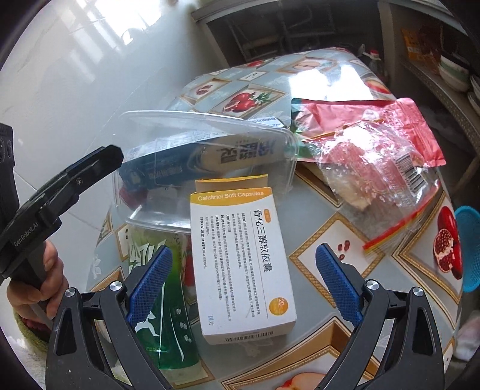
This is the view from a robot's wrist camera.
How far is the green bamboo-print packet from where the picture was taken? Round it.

About 5 inches

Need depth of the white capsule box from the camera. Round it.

About 5 inches

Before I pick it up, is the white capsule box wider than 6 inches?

No

